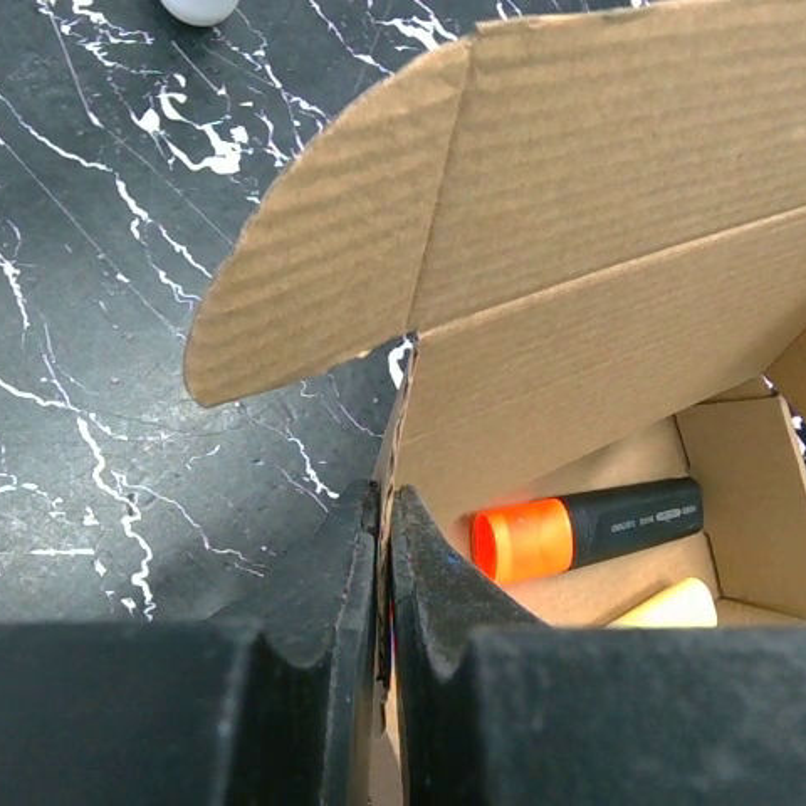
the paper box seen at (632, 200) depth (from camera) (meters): 0.118
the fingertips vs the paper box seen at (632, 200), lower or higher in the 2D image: lower
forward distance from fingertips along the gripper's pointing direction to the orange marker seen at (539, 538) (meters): 0.046
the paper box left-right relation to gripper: right
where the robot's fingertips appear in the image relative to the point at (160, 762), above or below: above
